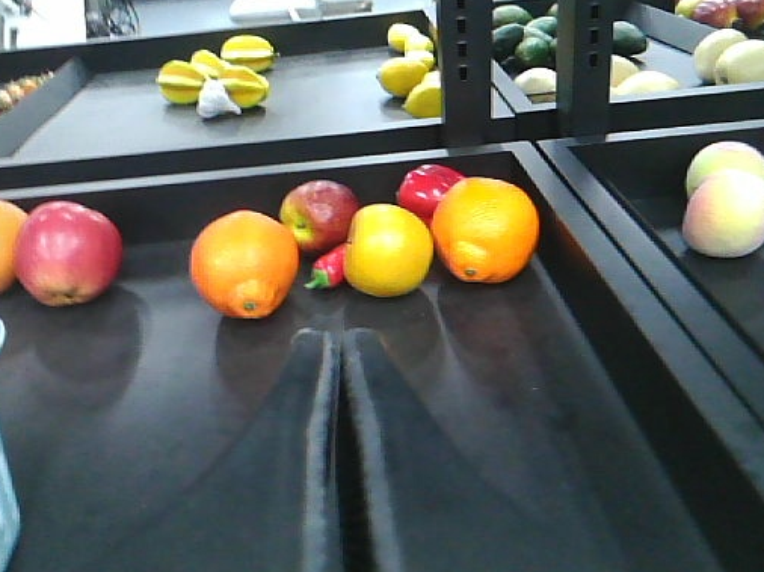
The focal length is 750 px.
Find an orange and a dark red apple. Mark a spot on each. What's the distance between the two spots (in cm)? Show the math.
Orange: at (243, 260), depth ~ 61.0 cm
Dark red apple: at (70, 245), depth ~ 66.6 cm
Offset across the image ~ 16.0 cm
Depth offset = 66.6 - 61.0 = 5.6 cm
Distance = sqrt(offset across the image**2 + depth offset**2) = sqrt(16.0**2 + 5.6**2) = 17.0 cm
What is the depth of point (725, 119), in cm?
87.6
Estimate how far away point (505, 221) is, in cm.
62.8
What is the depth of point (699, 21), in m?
1.341
